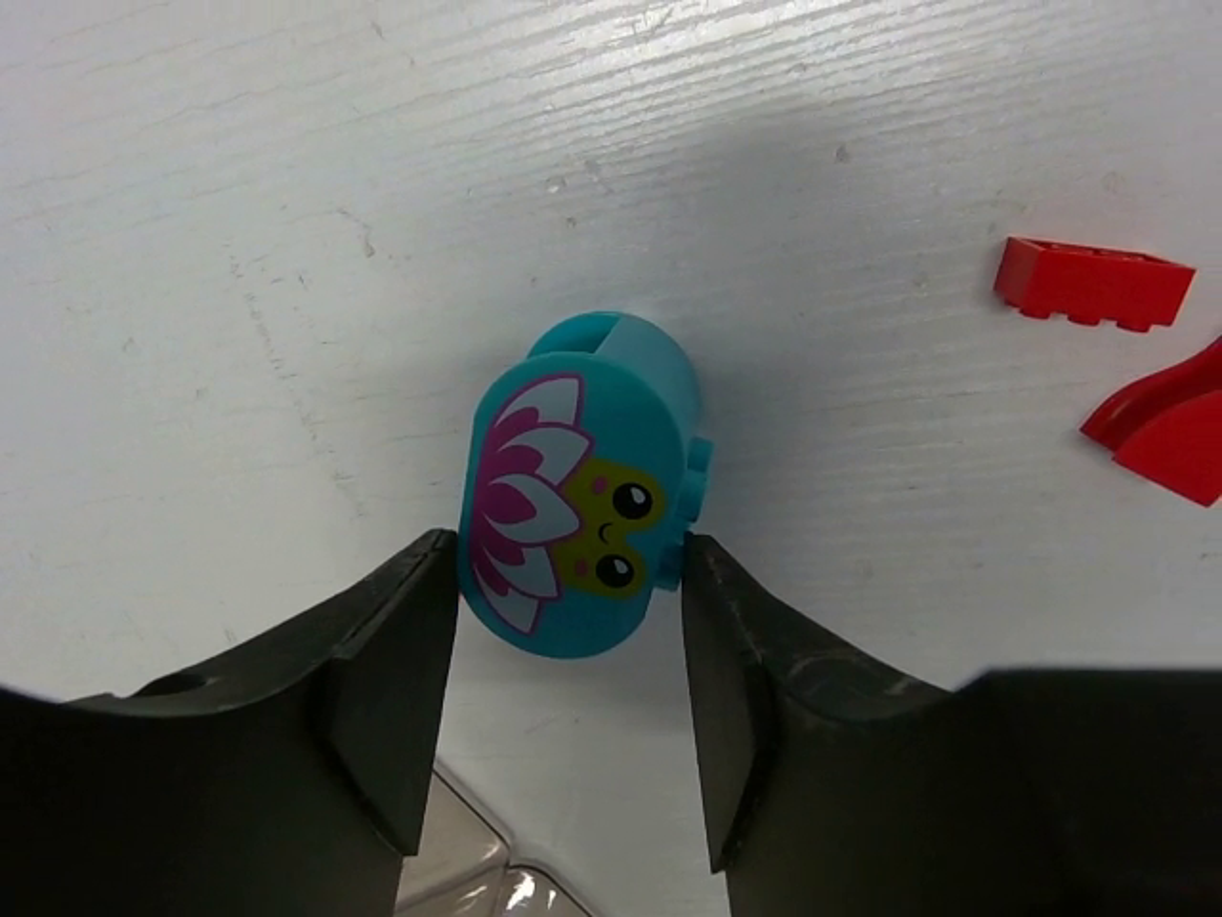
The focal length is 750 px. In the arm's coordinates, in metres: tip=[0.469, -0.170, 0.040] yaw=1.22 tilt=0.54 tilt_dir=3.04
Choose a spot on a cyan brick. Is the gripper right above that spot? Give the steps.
Cyan brick: pixel (573, 486)
Spot straight below the gripper: (569, 550)
Error right in the picture ≈ 0.003 m
Error up in the picture ≈ 0.018 m
Picture right, in the arm's axes = (cos(yaw), sin(yaw)) = (cos(1.22), sin(1.22)) = (0.344, 0.939)
Picture up, in the arm's axes = (-sin(yaw), cos(yaw)) = (-0.939, 0.344)
Move = error right · picture right + error up · picture up = 0.003 · (0.344, 0.939) + 0.018 · (-0.939, 0.344) = (-0.016, 0.009) m
Target = tip + move = (0.469, -0.170) + (-0.016, 0.009) = (0.453, -0.161) m
Distance to move = √((-0.016)² + 0.009²) = 0.018 m
Lined up (within 0.02 m)? 0.018 < 0.02, so yes
